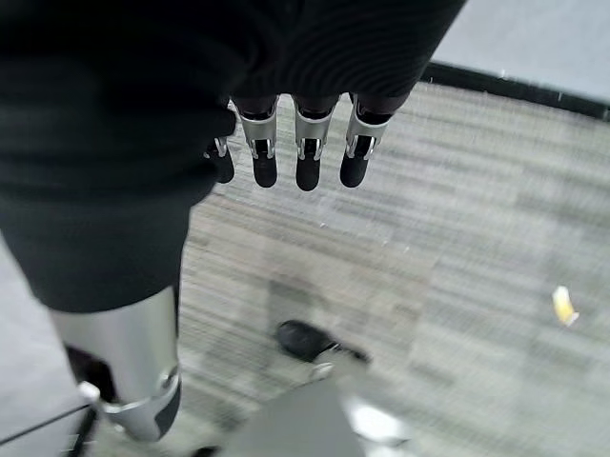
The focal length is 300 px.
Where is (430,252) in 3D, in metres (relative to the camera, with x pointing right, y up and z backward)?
(0.285, -0.020, -0.615)

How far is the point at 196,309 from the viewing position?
64.7cm

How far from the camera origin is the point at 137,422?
0.070 metres

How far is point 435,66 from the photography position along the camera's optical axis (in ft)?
2.137

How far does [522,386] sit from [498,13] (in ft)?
2.192

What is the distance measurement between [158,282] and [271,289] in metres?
0.586

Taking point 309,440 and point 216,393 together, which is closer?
point 309,440

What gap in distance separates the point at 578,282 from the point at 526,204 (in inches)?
6.90

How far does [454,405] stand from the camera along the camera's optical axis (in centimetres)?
55.8

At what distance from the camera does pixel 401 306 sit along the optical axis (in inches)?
23.63

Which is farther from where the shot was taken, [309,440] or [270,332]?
[270,332]

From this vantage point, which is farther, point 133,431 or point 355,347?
point 355,347

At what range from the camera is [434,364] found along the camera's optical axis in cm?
57.4

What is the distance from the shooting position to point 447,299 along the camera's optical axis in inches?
23.40

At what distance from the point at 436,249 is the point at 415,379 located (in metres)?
0.256

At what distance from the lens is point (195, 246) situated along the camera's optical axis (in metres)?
0.672

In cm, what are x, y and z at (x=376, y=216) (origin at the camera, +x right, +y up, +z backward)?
(18.4, 5.6, -64.0)

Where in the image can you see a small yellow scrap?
[564, 305]
